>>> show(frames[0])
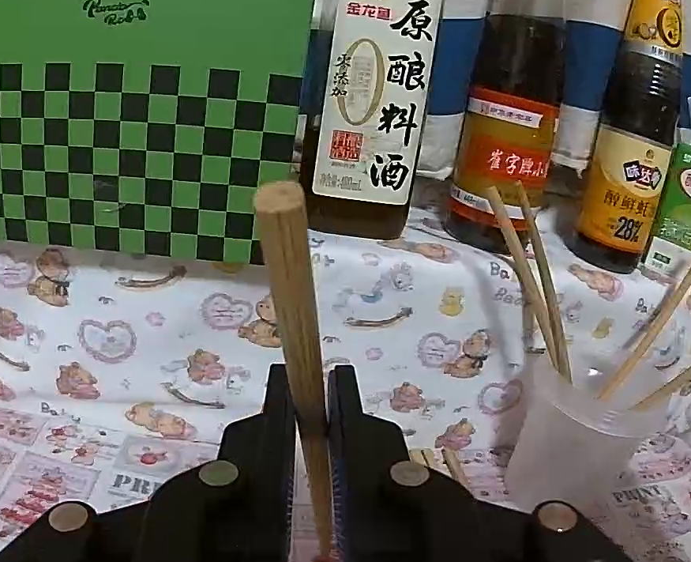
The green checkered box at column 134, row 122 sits 193 mm from the camera.
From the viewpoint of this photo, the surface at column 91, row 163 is 198 mm away.
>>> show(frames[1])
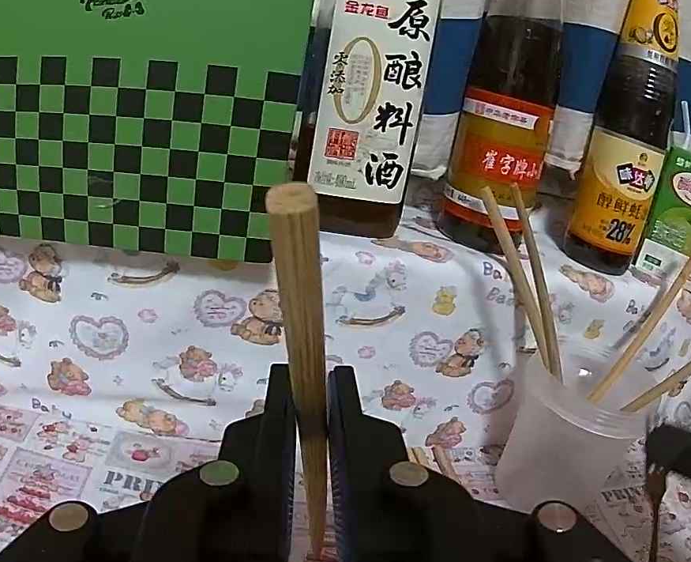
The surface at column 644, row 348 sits 340 mm from the camera.
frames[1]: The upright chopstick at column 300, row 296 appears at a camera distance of 79 mm.
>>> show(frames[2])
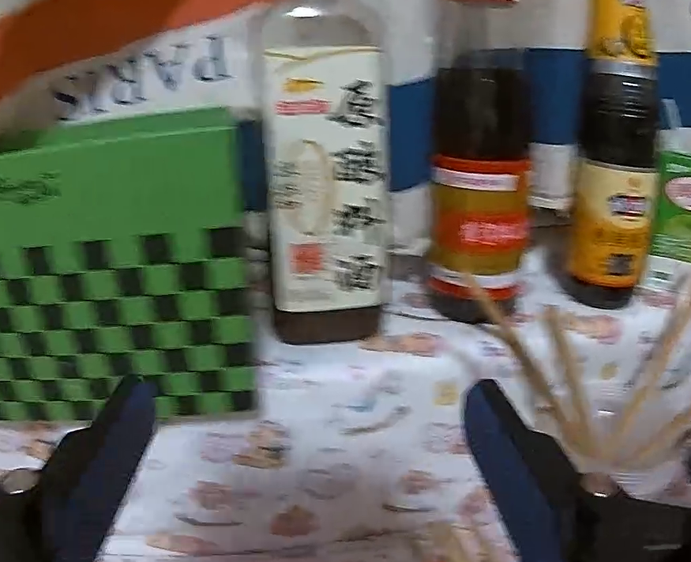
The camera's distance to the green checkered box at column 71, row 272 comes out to 176 mm.
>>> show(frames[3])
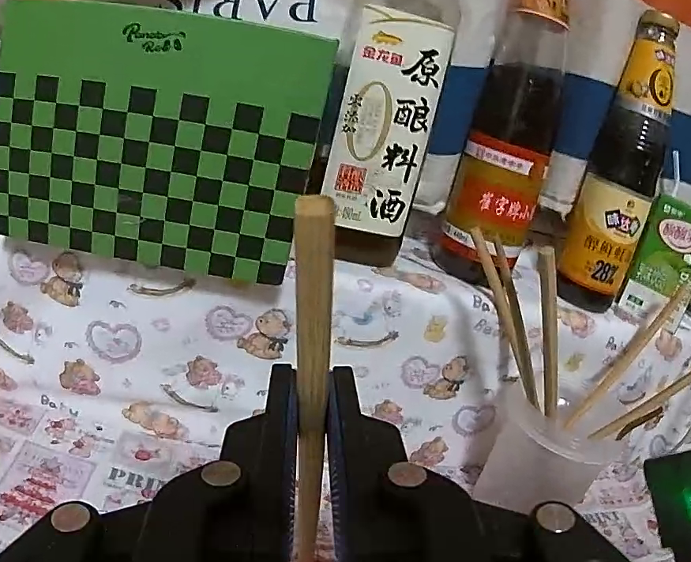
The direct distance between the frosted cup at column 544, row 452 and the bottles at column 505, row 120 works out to 216 mm.
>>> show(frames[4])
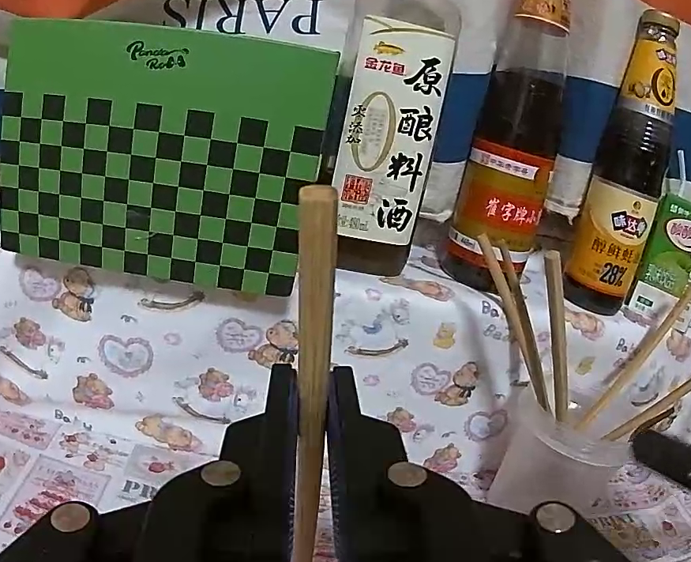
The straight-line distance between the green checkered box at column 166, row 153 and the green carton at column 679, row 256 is 403 mm.
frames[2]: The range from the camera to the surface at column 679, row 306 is 307 mm.
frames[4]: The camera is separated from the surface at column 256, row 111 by 219 mm.
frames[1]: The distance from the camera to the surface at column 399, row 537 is 69 mm.
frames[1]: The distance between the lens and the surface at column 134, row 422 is 295 mm.
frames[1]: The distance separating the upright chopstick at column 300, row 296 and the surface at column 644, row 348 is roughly 367 mm.
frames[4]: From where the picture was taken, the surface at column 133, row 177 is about 223 mm away.
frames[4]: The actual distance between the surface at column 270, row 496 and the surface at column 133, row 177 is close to 195 mm.
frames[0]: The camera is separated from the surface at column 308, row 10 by 184 mm.
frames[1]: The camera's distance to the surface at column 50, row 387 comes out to 268 mm.
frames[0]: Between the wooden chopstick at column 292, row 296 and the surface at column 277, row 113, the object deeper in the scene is the surface at column 277, row 113.
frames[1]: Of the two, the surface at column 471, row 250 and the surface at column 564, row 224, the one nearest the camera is the surface at column 471, row 250.
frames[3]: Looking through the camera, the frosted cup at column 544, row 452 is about 275 mm away.
